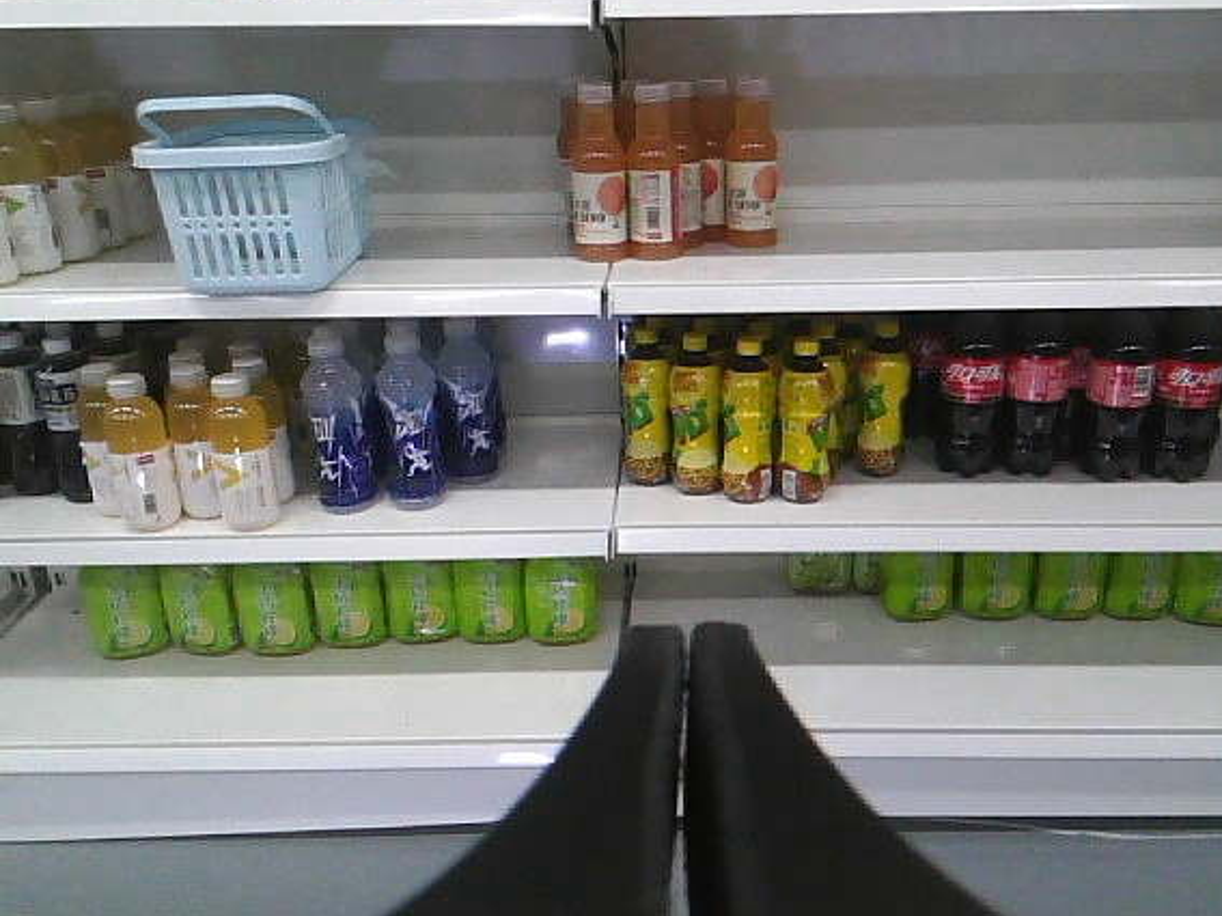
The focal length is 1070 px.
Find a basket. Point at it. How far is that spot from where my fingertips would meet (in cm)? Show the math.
Where the fingertips would meet: pixel (685, 704), depth ≈ 12.0 cm
Basket: pixel (261, 199), depth ≈ 108.2 cm
Ahead = object depth - fingertip depth = 108.2 - 12.0 = 96.2 cm
Right of the fingertips ≈ -42.6 cm
Down from the fingertips ≈ -27.1 cm
Total distance = √(ahead² + right² + down²) = √(96.2² + (-42.6)² + (-27.1)²) = 108.6 cm
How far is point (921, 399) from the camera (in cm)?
144.5
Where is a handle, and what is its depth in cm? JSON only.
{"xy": [251, 102], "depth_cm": 104.7}
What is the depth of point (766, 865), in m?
0.072
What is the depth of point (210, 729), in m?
1.337
